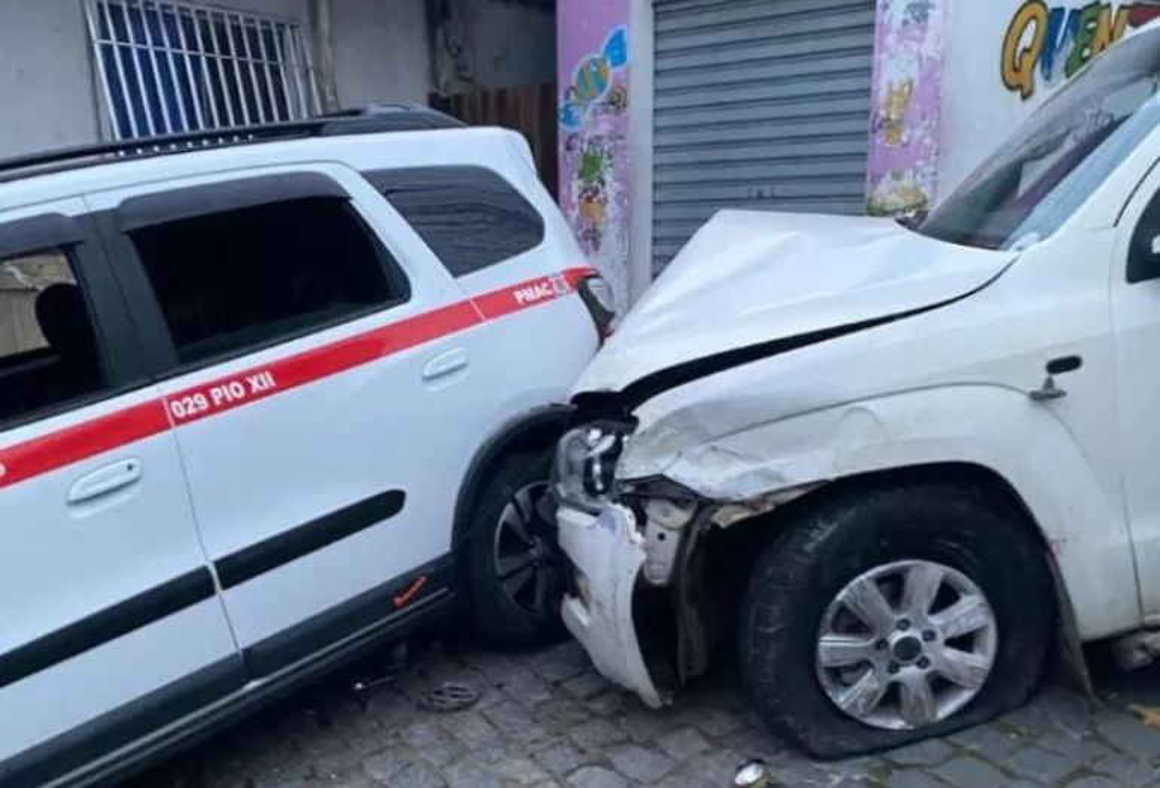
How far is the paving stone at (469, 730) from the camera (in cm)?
362.1
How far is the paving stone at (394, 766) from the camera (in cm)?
345.3
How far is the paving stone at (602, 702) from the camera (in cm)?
372.9
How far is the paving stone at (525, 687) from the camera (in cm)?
388.7
